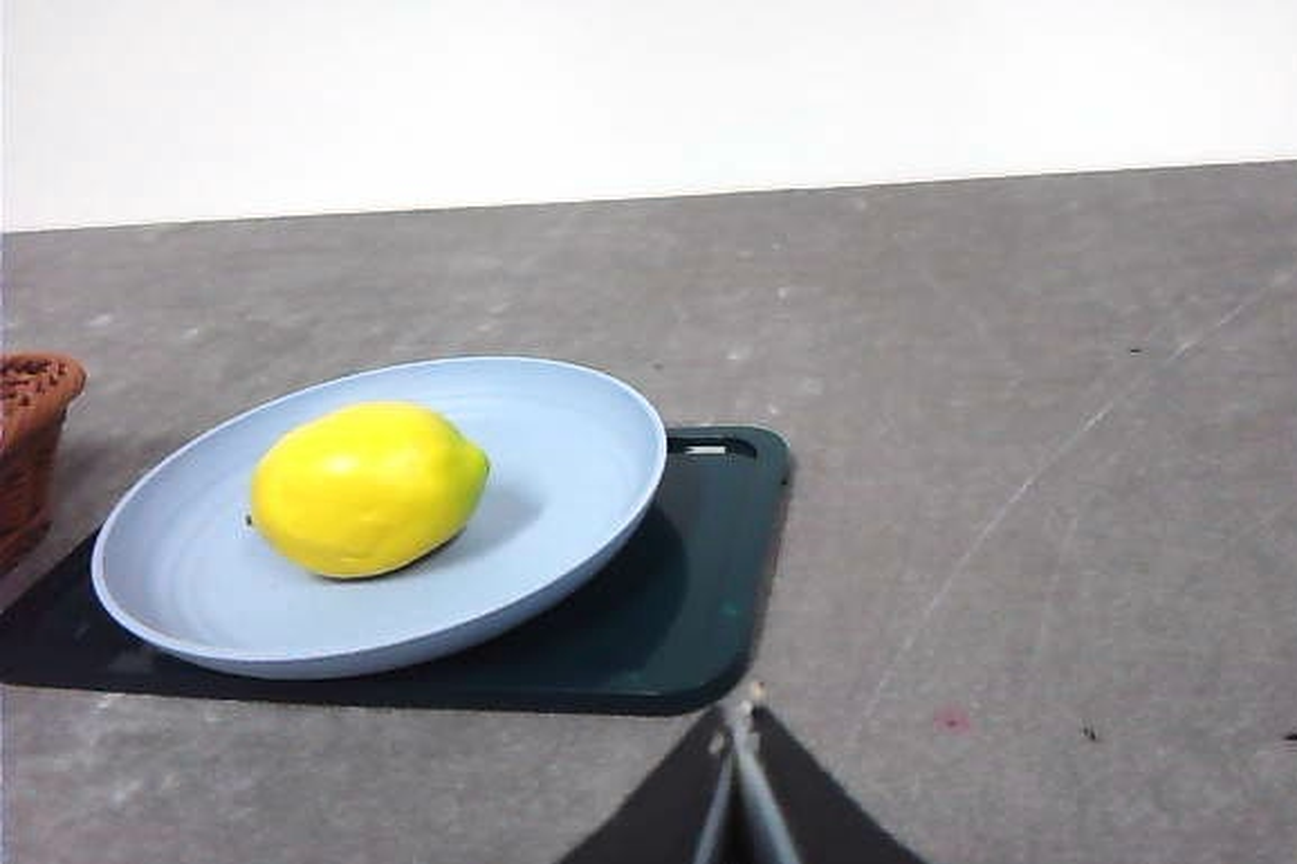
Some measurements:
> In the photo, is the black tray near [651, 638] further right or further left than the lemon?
right
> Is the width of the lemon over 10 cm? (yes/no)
no
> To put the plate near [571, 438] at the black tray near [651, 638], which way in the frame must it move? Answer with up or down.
down
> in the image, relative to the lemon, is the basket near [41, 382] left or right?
left
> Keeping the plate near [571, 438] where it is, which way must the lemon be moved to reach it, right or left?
right
